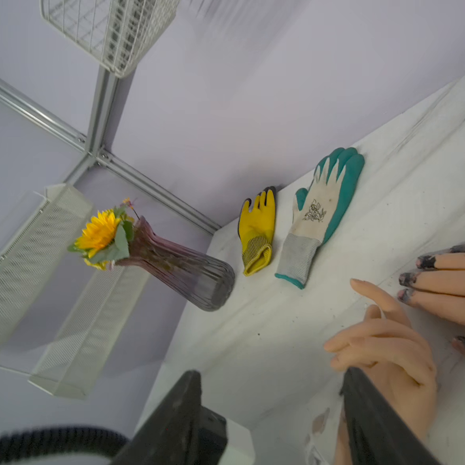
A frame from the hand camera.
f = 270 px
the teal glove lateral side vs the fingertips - right
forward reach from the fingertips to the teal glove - 324 mm
